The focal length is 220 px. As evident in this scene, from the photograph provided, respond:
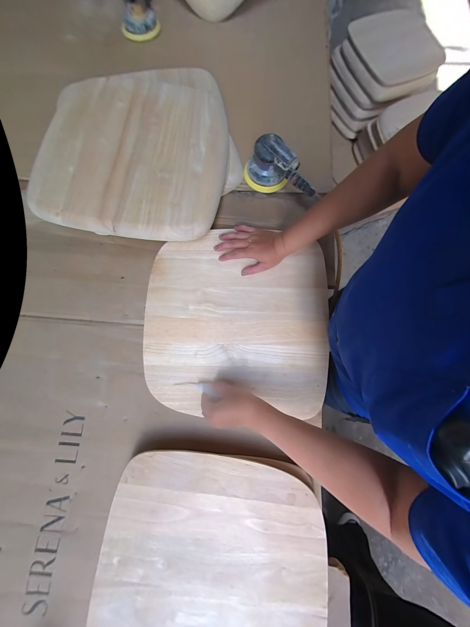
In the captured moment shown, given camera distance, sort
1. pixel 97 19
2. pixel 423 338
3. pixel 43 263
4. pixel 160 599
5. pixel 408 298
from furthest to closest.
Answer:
pixel 97 19 → pixel 43 263 → pixel 160 599 → pixel 408 298 → pixel 423 338

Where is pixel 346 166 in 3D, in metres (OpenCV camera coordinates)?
(0.719, -0.944, 1.416)

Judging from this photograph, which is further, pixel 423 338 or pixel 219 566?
pixel 219 566

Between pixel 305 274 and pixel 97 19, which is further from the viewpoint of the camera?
pixel 97 19

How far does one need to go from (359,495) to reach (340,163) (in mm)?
1701

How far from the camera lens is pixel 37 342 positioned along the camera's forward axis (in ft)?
1.704

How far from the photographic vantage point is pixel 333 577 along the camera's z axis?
458mm

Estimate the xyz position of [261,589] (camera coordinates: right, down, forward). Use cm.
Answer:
(4.8, 50.1, 40.0)

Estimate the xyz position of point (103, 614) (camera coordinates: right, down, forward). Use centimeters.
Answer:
(-22.9, 52.4, 38.3)

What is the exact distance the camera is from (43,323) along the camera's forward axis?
530mm

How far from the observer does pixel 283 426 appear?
36.0 centimetres

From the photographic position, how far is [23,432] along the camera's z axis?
490 millimetres

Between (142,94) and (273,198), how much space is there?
40.6 cm

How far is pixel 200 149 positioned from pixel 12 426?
75.9cm

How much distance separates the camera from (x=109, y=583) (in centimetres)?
39.4

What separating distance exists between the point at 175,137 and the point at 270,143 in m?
0.219

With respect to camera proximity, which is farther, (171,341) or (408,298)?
(171,341)

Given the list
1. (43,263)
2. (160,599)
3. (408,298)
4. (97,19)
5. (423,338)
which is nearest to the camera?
(423,338)

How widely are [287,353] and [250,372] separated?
0.307ft

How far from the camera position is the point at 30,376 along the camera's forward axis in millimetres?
509

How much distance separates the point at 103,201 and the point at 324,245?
527 mm

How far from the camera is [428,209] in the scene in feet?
0.692

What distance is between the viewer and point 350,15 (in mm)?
1461
